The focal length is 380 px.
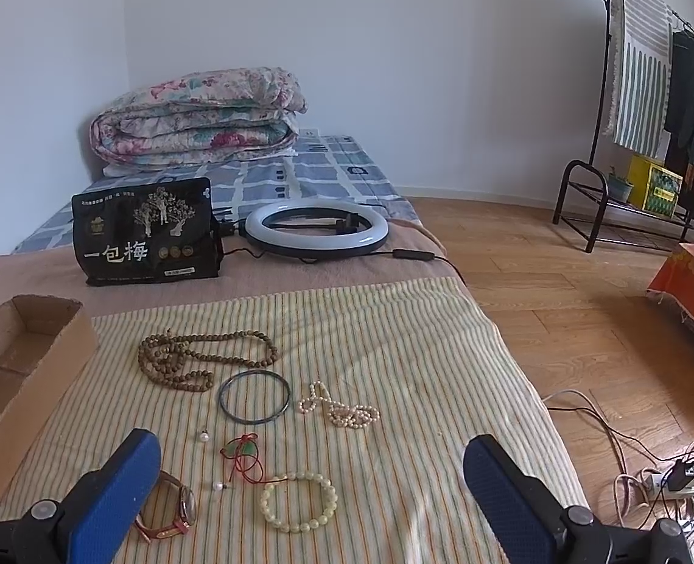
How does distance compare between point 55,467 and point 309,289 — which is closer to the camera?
point 55,467

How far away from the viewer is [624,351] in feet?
3.107

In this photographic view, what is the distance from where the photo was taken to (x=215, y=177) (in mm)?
1036

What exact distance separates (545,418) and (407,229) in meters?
0.447

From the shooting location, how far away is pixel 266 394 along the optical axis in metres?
0.350

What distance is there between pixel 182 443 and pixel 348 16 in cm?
174.4

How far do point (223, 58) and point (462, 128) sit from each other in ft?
3.872

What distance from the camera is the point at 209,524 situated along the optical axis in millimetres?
232

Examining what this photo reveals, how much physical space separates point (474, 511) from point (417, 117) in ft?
5.742

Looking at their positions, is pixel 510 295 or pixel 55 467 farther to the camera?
pixel 510 295

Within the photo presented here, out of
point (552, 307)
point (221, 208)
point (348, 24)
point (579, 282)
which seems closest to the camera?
point (221, 208)

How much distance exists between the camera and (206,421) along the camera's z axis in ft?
1.038

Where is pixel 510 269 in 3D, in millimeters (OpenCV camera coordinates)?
(617, -59, 1319)

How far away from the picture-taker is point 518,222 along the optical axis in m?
1.735

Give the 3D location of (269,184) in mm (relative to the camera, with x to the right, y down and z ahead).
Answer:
(-202, -263, 967)

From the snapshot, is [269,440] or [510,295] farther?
[510,295]

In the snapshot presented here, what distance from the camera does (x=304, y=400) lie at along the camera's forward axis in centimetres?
34.5

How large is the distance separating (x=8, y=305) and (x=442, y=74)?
1.844m

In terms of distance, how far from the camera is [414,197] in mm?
1894

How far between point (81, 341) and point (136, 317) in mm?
96

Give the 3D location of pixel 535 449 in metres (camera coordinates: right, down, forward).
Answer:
(0.191, 0.157, 0.309)

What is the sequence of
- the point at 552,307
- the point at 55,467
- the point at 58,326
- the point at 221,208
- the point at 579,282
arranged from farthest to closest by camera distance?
the point at 579,282 → the point at 552,307 → the point at 221,208 → the point at 58,326 → the point at 55,467

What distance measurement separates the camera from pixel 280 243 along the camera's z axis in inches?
22.39
